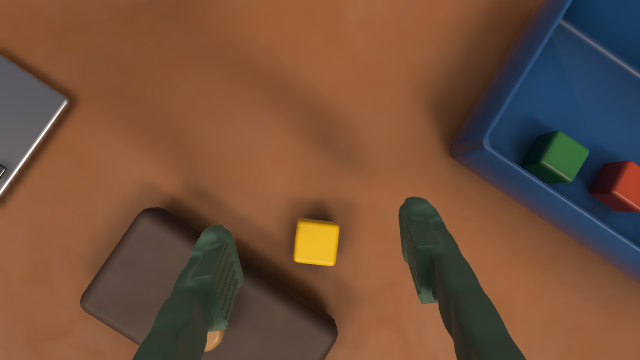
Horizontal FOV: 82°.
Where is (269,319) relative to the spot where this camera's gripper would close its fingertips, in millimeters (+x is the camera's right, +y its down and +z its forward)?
(-28, 50, 37)

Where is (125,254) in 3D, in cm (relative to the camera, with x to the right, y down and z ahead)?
(-11.0, 4.2, 20.8)

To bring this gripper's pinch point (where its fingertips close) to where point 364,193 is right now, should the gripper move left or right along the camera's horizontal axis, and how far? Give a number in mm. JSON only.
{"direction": "right", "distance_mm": 31}

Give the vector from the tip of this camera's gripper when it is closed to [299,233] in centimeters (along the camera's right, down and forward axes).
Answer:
(-1.2, 0.2, 4.7)

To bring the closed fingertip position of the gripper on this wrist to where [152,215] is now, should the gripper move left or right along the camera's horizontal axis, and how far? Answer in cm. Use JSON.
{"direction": "left", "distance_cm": 9.6}

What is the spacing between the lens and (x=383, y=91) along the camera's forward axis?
251mm

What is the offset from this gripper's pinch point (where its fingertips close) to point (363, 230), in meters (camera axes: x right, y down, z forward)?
(0.030, 0.003, 0.071)

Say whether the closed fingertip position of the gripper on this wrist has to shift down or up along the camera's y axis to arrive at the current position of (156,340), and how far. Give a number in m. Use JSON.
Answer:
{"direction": "down", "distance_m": 0.017}

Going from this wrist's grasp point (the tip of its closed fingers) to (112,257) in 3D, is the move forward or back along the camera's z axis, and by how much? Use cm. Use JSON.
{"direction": "forward", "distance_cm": 3.4}

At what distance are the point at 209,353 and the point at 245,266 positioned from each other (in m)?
0.051

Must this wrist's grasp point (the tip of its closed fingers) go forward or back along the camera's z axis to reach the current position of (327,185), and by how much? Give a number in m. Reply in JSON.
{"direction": "forward", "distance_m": 0.071}

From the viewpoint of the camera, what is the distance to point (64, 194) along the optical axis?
0.766ft

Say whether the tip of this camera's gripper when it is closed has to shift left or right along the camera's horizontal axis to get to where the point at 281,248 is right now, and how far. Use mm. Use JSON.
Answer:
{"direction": "left", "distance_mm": 25}

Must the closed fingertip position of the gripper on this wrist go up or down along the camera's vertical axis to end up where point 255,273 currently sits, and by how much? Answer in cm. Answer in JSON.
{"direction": "down", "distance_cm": 2.5}

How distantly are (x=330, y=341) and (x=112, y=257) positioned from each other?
0.439 feet

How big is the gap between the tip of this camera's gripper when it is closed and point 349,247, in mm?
75

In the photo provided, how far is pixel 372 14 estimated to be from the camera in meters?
0.253

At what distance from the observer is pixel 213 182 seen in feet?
0.788

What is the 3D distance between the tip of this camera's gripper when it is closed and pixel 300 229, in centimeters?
4.8
